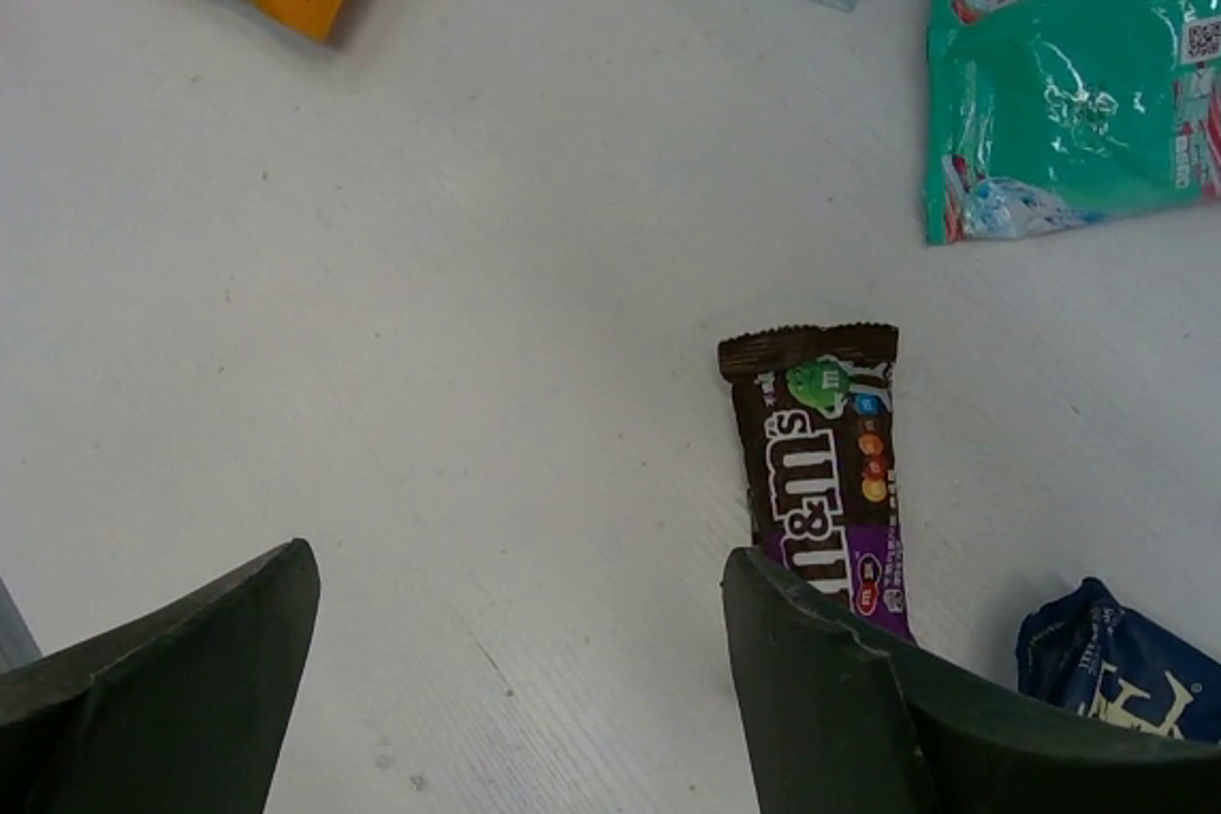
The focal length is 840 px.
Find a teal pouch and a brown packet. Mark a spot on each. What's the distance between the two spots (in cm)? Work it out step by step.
Teal pouch: at (1081, 110), depth ≈ 27.6 cm
Brown packet: at (812, 385), depth ≈ 28.8 cm
Difference in the image plane ≈ 12.6 cm
Depth difference = 28.8 - 27.6 = 1.2 cm
Straight-line distance = sqrt(difference in the image plane^2 + depth difference^2) = sqrt(12.6^2 + 1.2^2) = 12.7 cm
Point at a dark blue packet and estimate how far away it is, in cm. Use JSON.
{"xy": [1096, 659], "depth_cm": 24.9}
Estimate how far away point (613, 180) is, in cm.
33.6
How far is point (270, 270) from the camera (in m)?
0.361
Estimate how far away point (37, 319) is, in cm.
38.2
